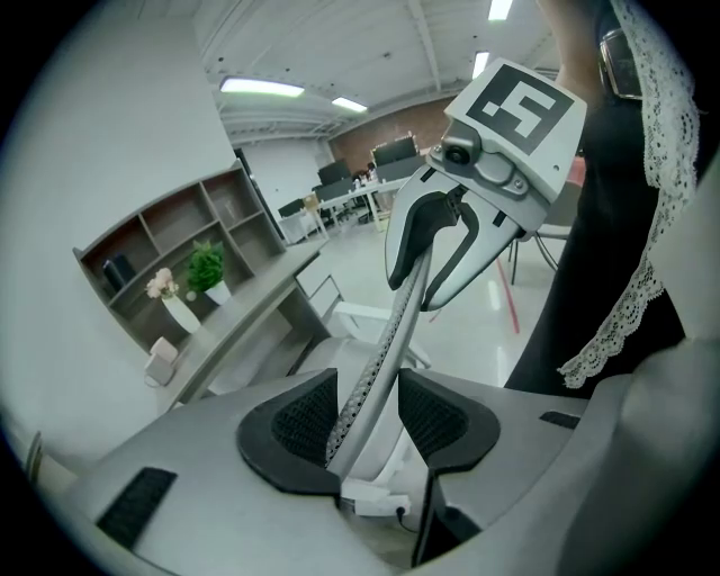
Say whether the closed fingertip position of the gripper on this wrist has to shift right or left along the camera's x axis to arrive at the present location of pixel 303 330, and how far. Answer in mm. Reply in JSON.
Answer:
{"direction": "left", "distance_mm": 383}

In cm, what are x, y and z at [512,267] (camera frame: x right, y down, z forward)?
(129.1, -17.1, 117.7)

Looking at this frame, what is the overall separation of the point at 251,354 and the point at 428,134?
5661mm

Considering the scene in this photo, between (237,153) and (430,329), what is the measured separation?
4730 mm

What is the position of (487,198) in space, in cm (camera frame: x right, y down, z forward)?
(10.3, -7.3, 11.2)

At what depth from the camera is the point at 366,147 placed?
4228mm

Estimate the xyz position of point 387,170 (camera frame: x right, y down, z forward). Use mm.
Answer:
(357, -1669, 2132)

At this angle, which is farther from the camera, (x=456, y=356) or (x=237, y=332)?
(x=456, y=356)

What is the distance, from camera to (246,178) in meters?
0.729

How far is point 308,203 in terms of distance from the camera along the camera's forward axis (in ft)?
9.832

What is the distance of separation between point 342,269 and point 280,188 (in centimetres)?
316.7

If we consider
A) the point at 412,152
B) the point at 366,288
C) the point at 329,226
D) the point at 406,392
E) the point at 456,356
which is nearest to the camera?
the point at 406,392

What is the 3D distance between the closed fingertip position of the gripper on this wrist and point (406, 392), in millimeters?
30

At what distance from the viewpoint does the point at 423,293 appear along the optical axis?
135mm

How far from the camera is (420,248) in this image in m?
0.162

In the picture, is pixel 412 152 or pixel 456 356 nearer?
pixel 456 356

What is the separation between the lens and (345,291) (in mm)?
1755

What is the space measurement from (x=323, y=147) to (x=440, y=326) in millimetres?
6249

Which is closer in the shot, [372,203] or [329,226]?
[372,203]

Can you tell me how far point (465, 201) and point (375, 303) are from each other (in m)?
1.365

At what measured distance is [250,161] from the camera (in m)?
2.877

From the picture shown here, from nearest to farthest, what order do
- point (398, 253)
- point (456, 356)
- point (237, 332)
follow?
1. point (398, 253)
2. point (237, 332)
3. point (456, 356)

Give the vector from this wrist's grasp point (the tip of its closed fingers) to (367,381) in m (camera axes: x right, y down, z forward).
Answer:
(-0.005, 0.009, -0.007)

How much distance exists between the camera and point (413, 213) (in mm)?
140

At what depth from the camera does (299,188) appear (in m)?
4.045

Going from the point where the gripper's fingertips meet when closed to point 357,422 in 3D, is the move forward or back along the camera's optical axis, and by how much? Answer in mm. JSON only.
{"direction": "back", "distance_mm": 24}

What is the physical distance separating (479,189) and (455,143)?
0.141 ft
